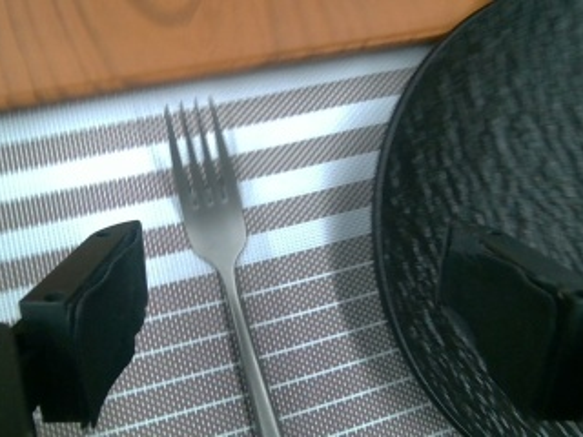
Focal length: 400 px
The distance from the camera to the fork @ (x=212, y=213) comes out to 157 mm.
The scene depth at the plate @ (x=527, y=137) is 179 mm.
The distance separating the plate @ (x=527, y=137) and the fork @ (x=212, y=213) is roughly 139 mm.
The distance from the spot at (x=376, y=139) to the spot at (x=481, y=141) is 43 mm.
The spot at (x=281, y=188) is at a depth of 166 mm.
